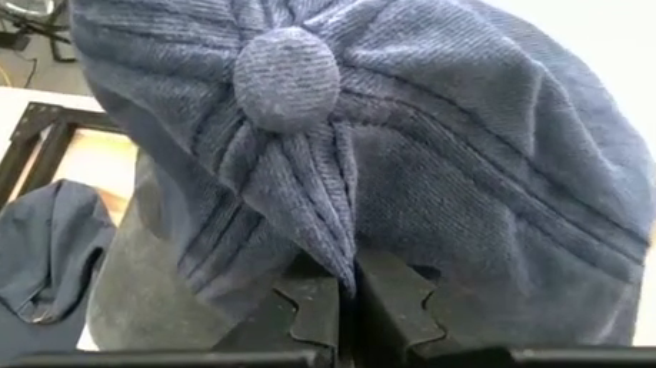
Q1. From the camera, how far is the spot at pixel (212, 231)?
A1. The depth is 10.3 cm.

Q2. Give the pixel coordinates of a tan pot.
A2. This image doesn't seem to have a tan pot in it.

